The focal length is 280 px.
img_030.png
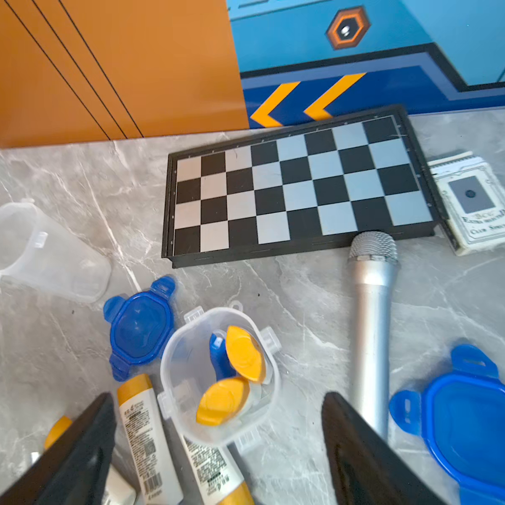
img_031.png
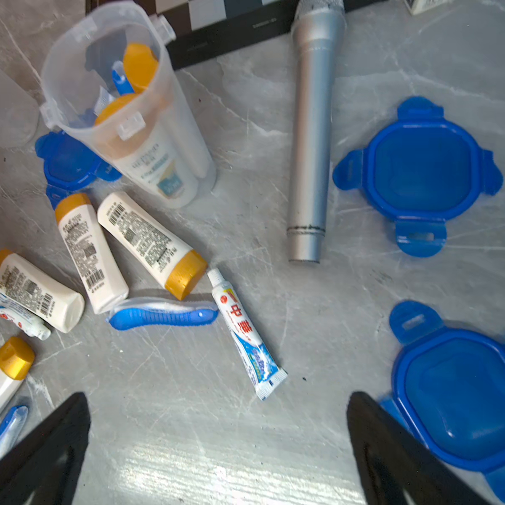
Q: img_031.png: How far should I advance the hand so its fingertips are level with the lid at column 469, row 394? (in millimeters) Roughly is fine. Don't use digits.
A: Seventy-three millimetres
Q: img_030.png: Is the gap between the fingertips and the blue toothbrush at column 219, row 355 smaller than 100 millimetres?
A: No
